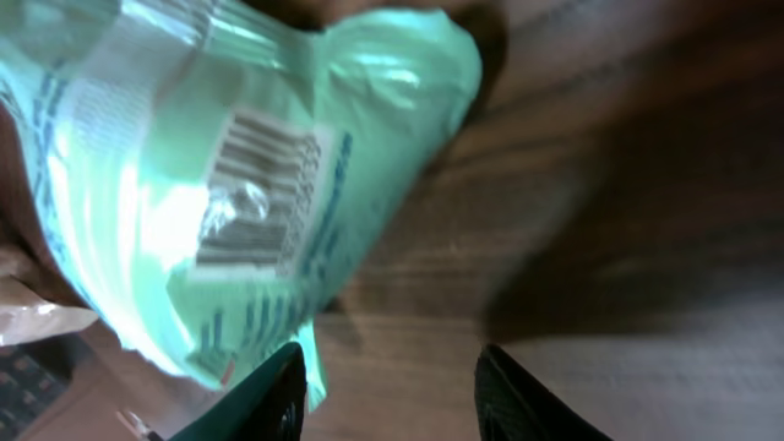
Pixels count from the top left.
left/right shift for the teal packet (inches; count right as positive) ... -1.0
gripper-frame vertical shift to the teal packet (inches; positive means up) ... 2.2
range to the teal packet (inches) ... 2.5
